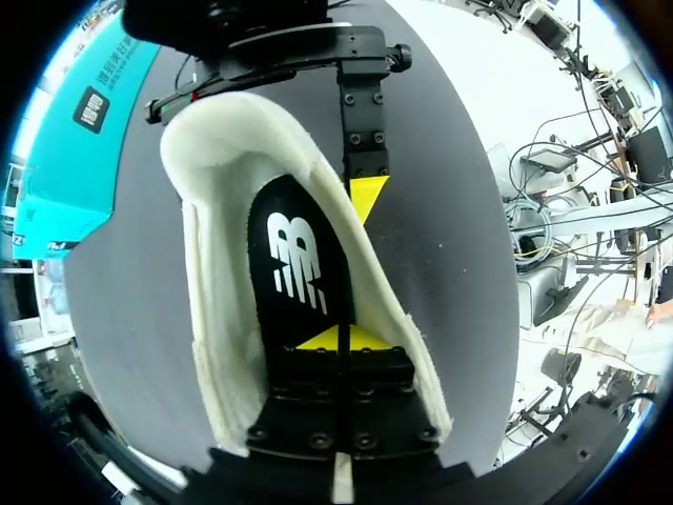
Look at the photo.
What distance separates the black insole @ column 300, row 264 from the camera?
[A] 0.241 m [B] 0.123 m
[B] 0.123 m

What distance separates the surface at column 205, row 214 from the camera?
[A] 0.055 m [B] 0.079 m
[B] 0.079 m

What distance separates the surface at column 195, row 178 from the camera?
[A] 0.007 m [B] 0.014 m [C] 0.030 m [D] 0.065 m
[D] 0.065 m

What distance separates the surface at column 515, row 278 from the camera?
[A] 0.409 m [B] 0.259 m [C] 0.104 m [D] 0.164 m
[D] 0.164 m

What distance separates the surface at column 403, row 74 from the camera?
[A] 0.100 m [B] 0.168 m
[B] 0.168 m

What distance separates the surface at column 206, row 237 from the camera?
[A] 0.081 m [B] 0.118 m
[A] 0.081 m

